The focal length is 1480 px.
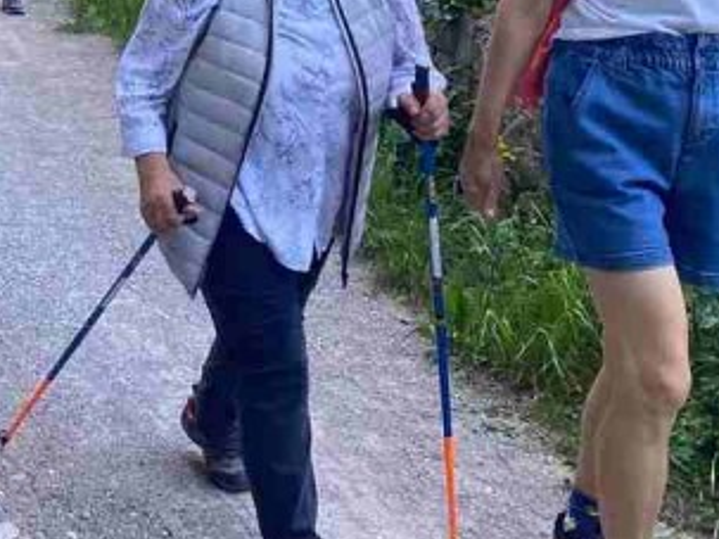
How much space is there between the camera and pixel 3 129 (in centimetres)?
713

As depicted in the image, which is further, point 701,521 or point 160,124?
point 701,521

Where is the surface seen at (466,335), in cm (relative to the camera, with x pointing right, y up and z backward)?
(35, -22, -508)

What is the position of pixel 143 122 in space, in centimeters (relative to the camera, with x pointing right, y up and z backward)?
(-46, 32, -315)

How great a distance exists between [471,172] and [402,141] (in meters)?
2.95

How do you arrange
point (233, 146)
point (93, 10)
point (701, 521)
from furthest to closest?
1. point (93, 10)
2. point (701, 521)
3. point (233, 146)

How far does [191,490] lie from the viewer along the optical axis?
159 inches

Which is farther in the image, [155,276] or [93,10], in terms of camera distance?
[93,10]

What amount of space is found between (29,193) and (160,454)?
2.40 m

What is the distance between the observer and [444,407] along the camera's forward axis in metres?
3.58

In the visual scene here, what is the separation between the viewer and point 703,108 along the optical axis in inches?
120

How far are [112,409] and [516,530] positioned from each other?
1.23 m

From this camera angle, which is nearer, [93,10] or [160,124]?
[160,124]

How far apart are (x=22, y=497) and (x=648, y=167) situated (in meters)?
1.85

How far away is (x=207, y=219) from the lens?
315 cm

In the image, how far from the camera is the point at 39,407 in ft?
14.4

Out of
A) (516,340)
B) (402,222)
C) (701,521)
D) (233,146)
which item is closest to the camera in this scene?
(233,146)

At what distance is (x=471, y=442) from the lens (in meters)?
4.52

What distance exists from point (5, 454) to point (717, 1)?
7.38 feet

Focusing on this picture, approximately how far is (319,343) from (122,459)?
1163 mm

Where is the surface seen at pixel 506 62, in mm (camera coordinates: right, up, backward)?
(308, 437, -3165)

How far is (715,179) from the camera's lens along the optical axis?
10.2ft

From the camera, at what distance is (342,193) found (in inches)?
133
